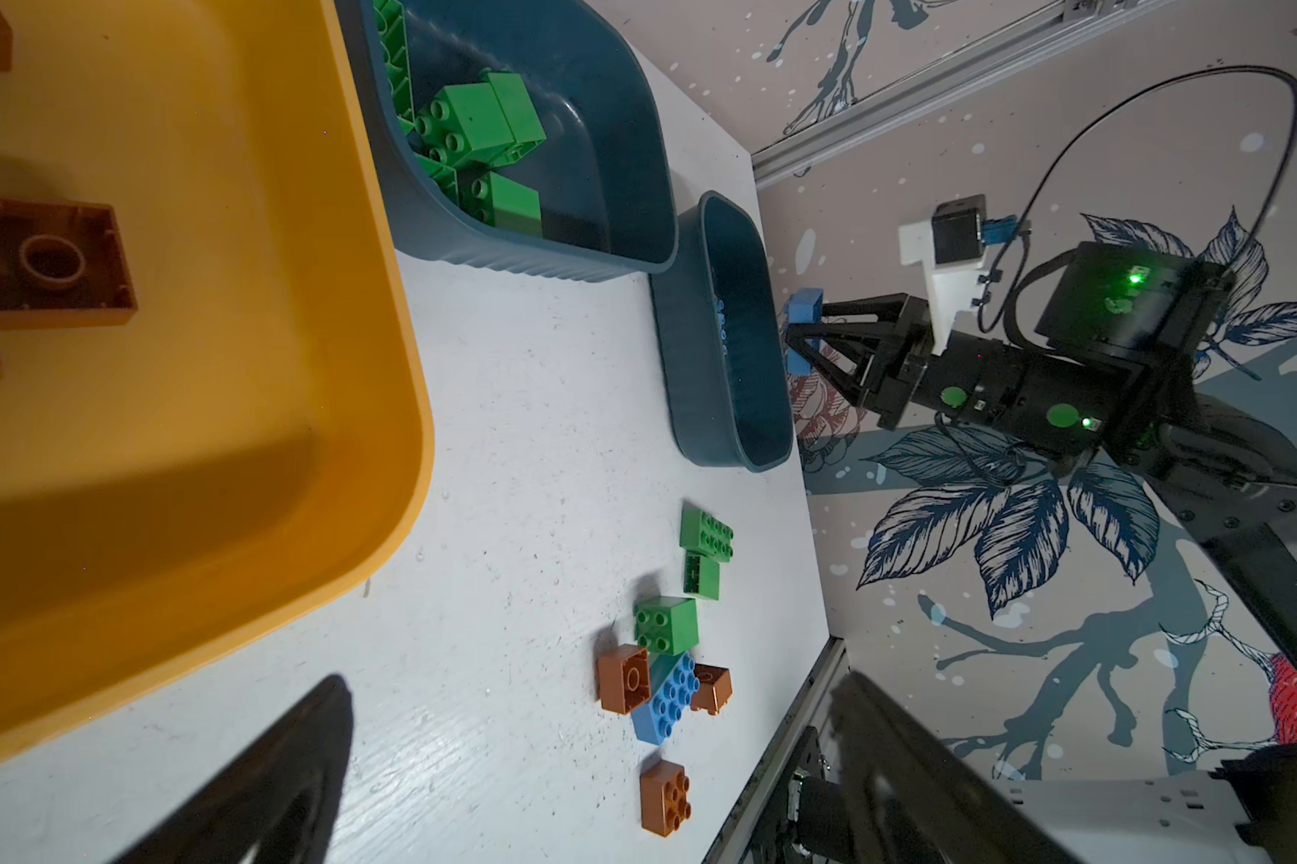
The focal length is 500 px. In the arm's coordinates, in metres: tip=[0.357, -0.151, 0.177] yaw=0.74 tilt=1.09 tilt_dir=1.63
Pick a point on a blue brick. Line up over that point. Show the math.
Blue brick: pixel (674, 670)
Where the gripper would land: (263, 639)
Error right in the image: about 0.280 m
Error up in the image: about -0.043 m
Image right, in the arm's axes = (cos(yaw), sin(yaw)) = (cos(0.74), sin(0.74)) = (0.738, 0.674)
Image up, in the arm's axes = (-sin(yaw), cos(yaw)) = (-0.674, 0.738)
Move = error right * image right + error up * image up = 0.280 * (0.738, 0.674) + (-0.043) * (-0.674, 0.738) = (0.236, 0.157) m
Target = tip + move = (0.357, -0.151) + (0.236, 0.157) = (0.593, 0.006) m
Distance to move = sqrt(0.236^2 + 0.157^2) = 0.283 m
Already lined up (within 0.02 m)? 0.283 >= 0.02, so no
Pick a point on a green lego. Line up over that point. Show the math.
Green lego: pixel (664, 615)
Where the gripper would land: (263, 639)
Error right in the image: about 0.255 m
Error up in the image: about -0.005 m (measured in the arm's xy plane; from this camera angle, the point appears above the landing spot)
Image right, in the arm's axes = (cos(yaw), sin(yaw)) = (cos(0.74), sin(0.74)) = (0.738, 0.674)
Image up, in the arm's axes = (-sin(yaw), cos(yaw)) = (-0.674, 0.738)
Move = error right * image right + error up * image up = 0.255 * (0.738, 0.674) + (-0.005) * (-0.674, 0.738) = (0.192, 0.168) m
Target = tip + move = (0.357, -0.151) + (0.192, 0.168) = (0.549, 0.017) m
Distance to move = sqrt(0.192^2 + 0.168^2) = 0.255 m
Already lined up (within 0.02 m)? 0.255 >= 0.02, so no
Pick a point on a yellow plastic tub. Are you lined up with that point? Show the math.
Yellow plastic tub: pixel (142, 499)
Where the gripper would land: (263, 639)
Error right in the image: about -0.046 m
Error up in the image: about 0.045 m
Image right, in the arm's axes = (cos(yaw), sin(yaw)) = (cos(0.74), sin(0.74)) = (0.738, 0.674)
Image up, in the arm's axes = (-sin(yaw), cos(yaw)) = (-0.674, 0.738)
Move = error right * image right + error up * image up = -0.046 * (0.738, 0.674) + 0.045 * (-0.674, 0.738) = (-0.064, 0.002) m
Target = tip + move = (0.357, -0.151) + (-0.064, 0.002) = (0.293, -0.149) m
Distance to move = sqrt((-0.064)^2 + 0.002^2) = 0.064 m
Lined up (within 0.02 m)? 0.064 >= 0.02, so no
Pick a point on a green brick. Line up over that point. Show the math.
Green brick: pixel (708, 536)
Where the gripper would land: (263, 639)
Error right in the image: about 0.339 m
Error up in the image: about 0.053 m
Image right, in the arm's axes = (cos(yaw), sin(yaw)) = (cos(0.74), sin(0.74)) = (0.738, 0.674)
Image up, in the arm's axes = (-sin(yaw), cos(yaw)) = (-0.674, 0.738)
Move = error right * image right + error up * image up = 0.339 * (0.738, 0.674) + 0.053 * (-0.674, 0.738) = (0.214, 0.268) m
Target = tip + move = (0.357, -0.151) + (0.214, 0.268) = (0.571, 0.117) m
Distance to move = sqrt(0.214^2 + 0.268^2) = 0.343 m
Already lined up (within 0.02 m)? 0.343 >= 0.02, so no
